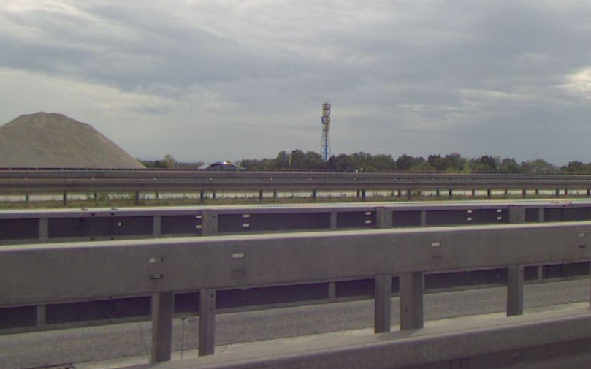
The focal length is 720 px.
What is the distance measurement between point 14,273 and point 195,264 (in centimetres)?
220

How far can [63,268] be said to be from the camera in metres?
8.97

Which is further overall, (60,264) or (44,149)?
(44,149)

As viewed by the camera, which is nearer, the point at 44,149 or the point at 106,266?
the point at 106,266

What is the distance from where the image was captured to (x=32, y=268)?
8.84 m

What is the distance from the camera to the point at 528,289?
832cm

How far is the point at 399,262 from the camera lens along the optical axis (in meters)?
3.19

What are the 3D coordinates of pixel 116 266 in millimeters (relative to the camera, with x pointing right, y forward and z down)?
(-2248, 9108, 975)

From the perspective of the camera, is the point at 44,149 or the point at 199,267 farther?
the point at 44,149

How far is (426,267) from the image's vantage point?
11.0 feet

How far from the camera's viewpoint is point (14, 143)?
77367 millimetres

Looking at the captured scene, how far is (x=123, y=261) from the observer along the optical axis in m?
9.55

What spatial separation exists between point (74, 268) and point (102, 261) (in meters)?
0.61

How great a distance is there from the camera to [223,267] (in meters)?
9.29

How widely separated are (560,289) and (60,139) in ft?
254

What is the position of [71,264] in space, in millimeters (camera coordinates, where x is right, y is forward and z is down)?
(-2840, 9222, 964)

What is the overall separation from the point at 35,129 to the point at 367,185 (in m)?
61.5

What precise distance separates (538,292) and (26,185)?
47.4ft

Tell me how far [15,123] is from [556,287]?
79515 millimetres

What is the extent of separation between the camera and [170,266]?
30.5ft

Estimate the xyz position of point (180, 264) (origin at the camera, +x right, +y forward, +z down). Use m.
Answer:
(-1.49, 9.41, 0.99)
